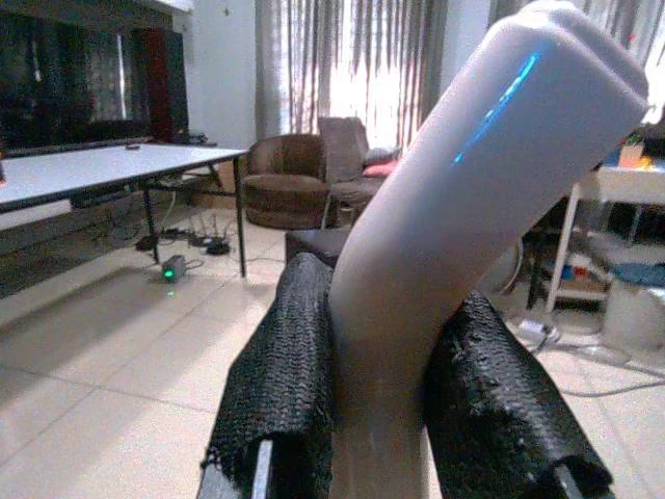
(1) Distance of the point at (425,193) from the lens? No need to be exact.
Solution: About 6 cm
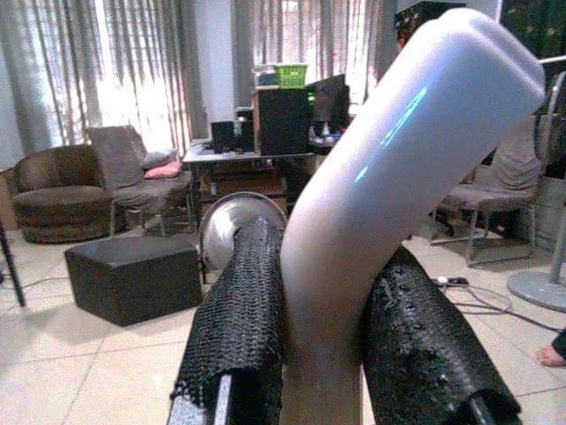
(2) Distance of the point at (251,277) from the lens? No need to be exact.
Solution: About 7 cm
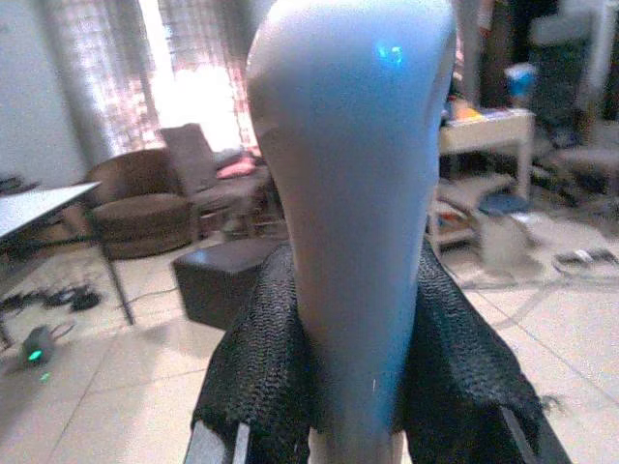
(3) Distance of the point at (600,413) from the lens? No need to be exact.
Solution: About 101 cm
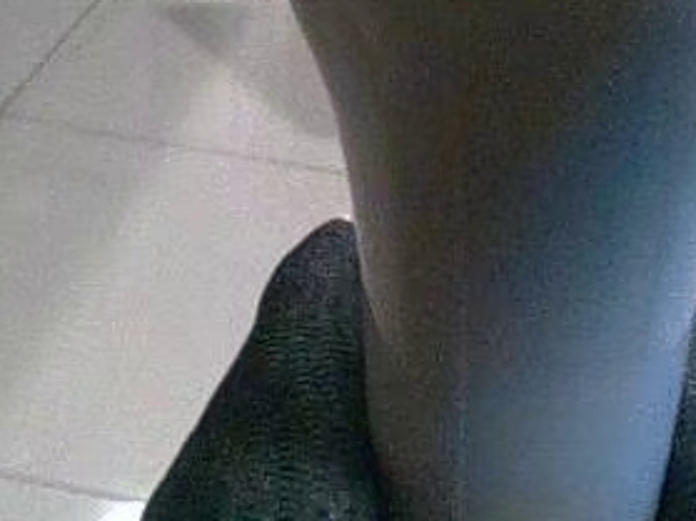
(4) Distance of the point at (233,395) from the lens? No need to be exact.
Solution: About 8 cm
